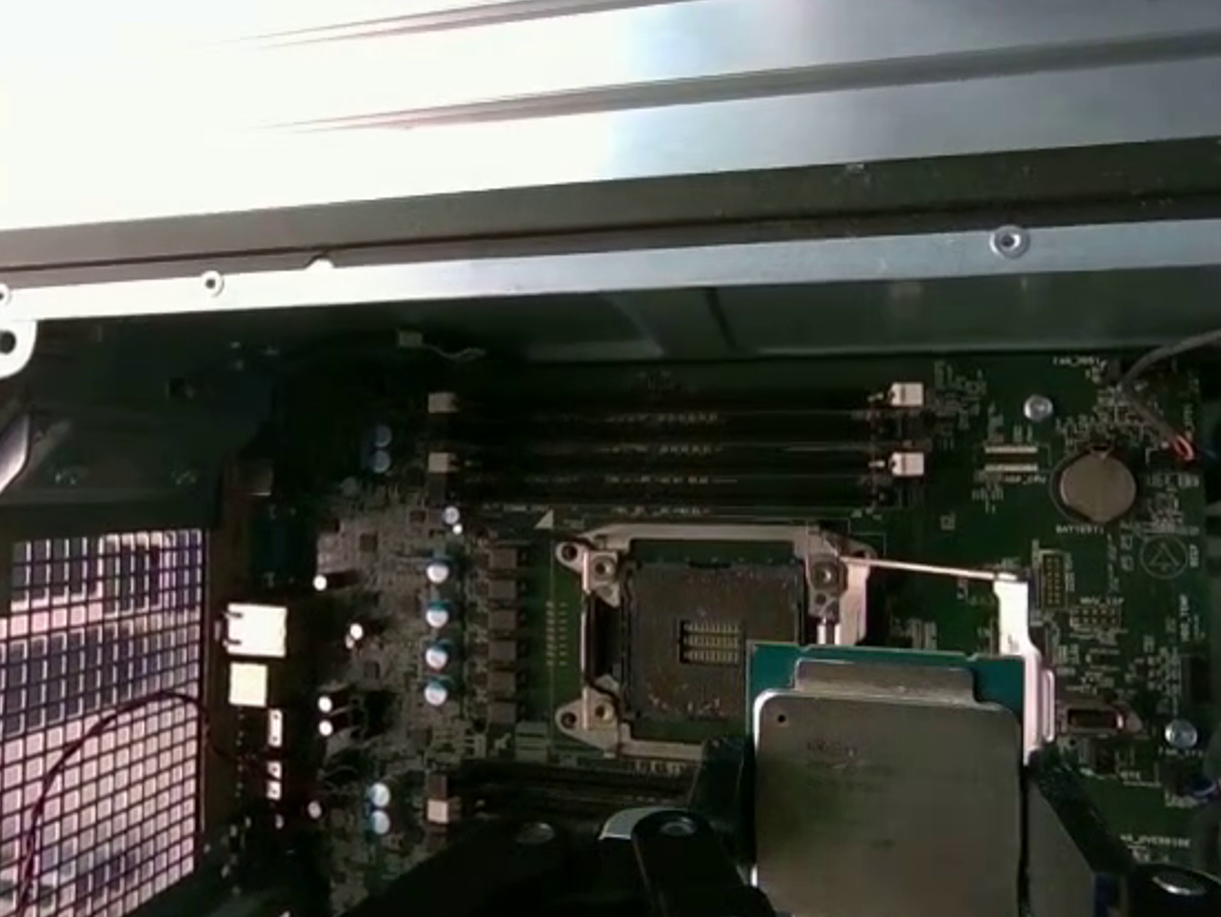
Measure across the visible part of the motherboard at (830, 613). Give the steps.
Real span ≈ 27.4 cm
Opposite edges: (345, 637), (1205, 595)
Apparent span = √((1205 − 345)² + (637 − 595)²) = 861 px
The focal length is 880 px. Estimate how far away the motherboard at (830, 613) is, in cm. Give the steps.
Depth = focal length × real span / apparent span = 880 × 27.4 / 861 = 28.0 cm
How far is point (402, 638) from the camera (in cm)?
29.7
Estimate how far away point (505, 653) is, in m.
0.291
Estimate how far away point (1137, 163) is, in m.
0.130
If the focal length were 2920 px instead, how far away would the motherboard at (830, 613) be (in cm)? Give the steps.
Depth = focal length × real span / apparent span = 2920 × 27.4 / 861 = 92.9 cm
